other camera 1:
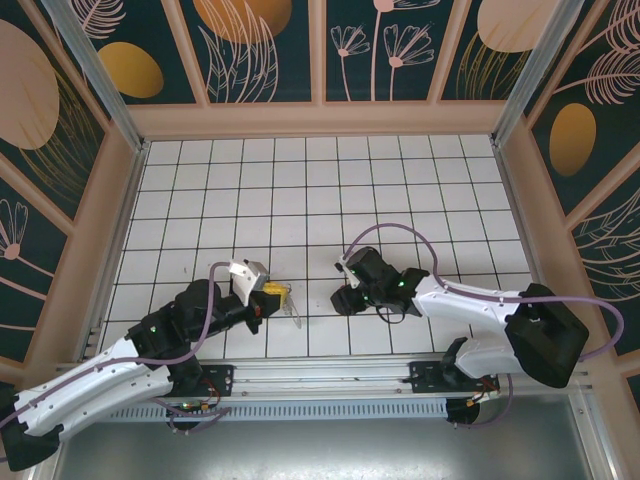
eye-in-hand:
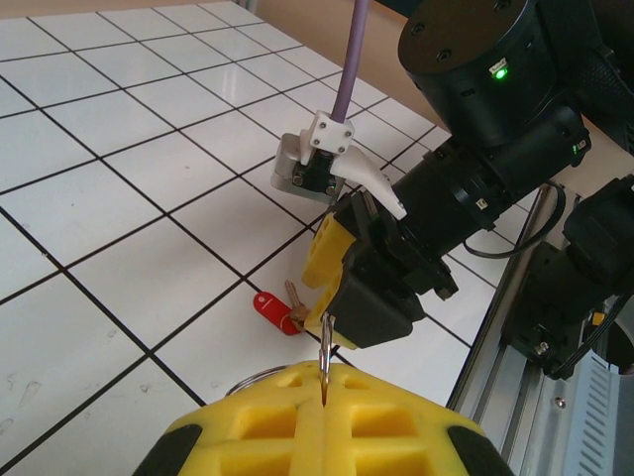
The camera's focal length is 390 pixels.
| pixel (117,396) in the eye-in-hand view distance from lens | 25.5 centimetres |
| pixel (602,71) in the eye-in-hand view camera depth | 17.5 centimetres |
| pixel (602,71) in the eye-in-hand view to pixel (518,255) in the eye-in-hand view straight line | 35.6 centimetres |
